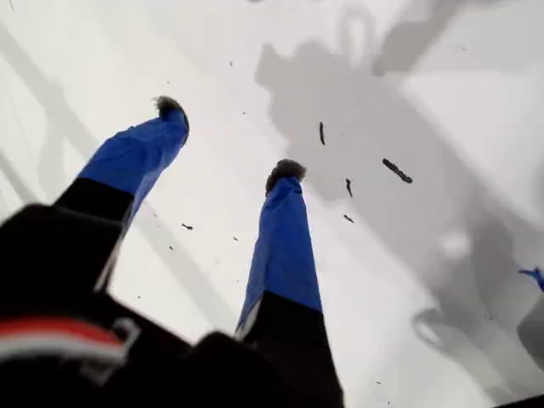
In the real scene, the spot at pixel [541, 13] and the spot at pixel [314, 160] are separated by 10 centimetres, point to point.
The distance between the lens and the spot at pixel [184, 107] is 22 centimetres.
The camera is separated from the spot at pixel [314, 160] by 19 centimetres.
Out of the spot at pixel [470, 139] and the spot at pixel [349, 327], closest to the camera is the spot at pixel [470, 139].
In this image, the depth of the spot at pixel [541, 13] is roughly 12 centimetres.
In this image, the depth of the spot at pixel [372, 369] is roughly 23 centimetres.
